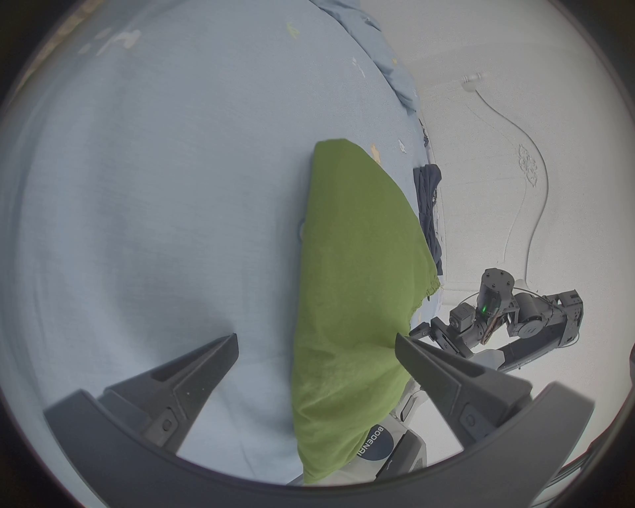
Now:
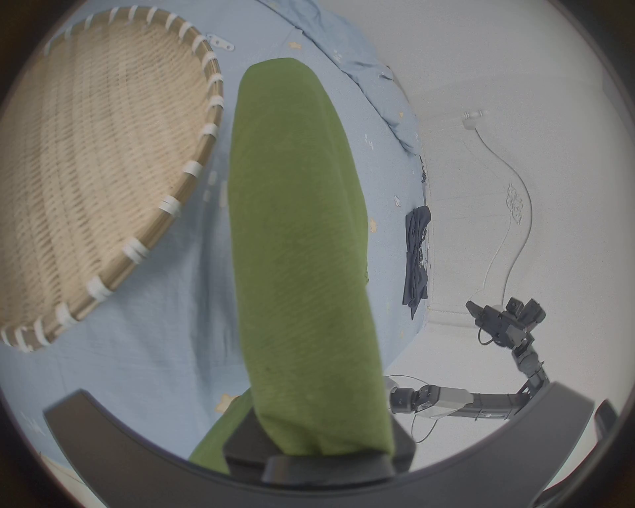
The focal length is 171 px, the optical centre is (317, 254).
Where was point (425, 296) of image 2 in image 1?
[440, 271]
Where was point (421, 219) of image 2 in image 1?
[430, 177]
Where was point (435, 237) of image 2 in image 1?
[445, 206]
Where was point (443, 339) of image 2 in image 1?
hidden
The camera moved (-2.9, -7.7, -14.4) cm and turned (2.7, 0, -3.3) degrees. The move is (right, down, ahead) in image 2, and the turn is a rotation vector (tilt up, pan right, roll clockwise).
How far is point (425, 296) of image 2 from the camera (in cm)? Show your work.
Match in image 1: (440, 271)
Lens distortion: too large to triangulate
Depth by eye ~ 76.1 cm
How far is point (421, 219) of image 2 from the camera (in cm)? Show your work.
Match in image 1: (430, 177)
Lens distortion: too large to triangulate
Depth by eye ~ 67.4 cm
